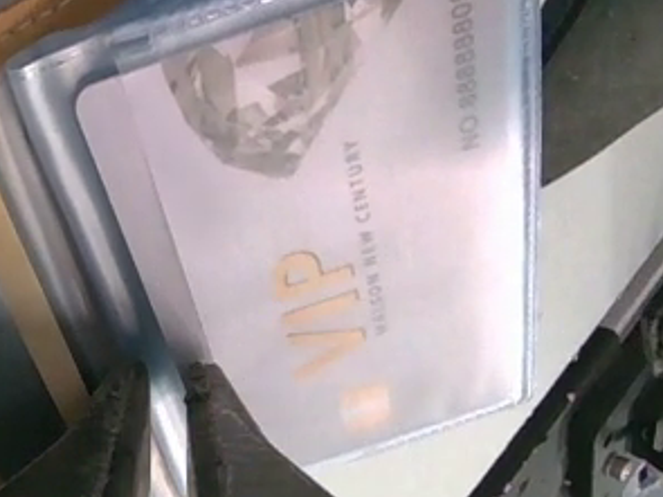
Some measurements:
How far does the camera sit from point (657, 259)? 358 mm
Could you figure out which of point (423, 102) and point (160, 417) is farther away? Point (160, 417)
What distance is point (28, 306) from the camera at? 119 mm
